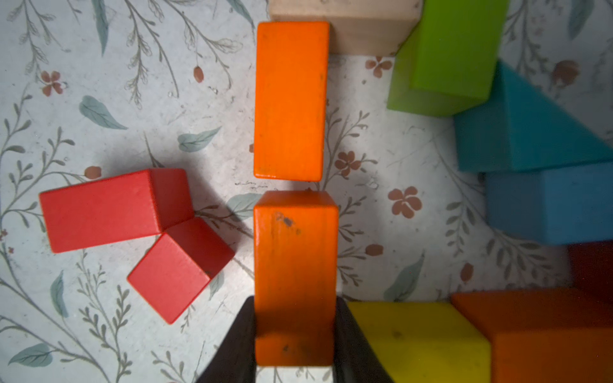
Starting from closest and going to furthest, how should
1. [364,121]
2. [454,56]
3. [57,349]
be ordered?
[454,56], [364,121], [57,349]

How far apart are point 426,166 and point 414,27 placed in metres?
0.06

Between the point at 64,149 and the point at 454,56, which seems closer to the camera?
the point at 454,56

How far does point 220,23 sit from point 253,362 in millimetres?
143

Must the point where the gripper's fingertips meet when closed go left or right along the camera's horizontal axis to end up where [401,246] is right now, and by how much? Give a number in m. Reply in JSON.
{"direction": "right", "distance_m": 0.056}

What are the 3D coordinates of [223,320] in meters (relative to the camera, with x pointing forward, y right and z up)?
(0.128, -0.043, -0.073)

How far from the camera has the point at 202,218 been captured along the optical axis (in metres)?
0.12

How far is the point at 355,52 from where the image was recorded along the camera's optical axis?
108 millimetres

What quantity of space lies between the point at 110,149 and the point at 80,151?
0.02 m

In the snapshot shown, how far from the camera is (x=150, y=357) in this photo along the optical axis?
133 mm

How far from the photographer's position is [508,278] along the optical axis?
0.11 metres

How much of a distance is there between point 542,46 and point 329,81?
0.339ft

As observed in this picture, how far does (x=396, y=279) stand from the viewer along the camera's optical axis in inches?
4.64

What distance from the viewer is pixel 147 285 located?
0.321ft

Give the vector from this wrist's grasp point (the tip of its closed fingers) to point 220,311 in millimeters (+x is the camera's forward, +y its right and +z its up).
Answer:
(32, -46, -18)

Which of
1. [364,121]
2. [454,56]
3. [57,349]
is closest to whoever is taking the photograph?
[454,56]

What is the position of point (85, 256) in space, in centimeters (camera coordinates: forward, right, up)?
(13.2, -13.0, -4.0)

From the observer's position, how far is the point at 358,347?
0.07 m

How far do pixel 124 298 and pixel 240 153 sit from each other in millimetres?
111

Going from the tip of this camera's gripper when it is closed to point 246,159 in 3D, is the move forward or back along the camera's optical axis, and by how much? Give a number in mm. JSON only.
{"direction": "forward", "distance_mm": 24}

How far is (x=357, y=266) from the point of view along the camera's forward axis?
0.391ft

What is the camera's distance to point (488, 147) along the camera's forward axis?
0.297 ft

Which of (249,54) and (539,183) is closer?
(539,183)

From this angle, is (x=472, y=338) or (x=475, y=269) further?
(x=475, y=269)

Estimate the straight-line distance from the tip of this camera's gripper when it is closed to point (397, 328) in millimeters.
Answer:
46

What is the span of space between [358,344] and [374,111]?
9.7 centimetres

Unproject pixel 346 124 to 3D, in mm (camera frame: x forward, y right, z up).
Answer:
(114, 26, 31)
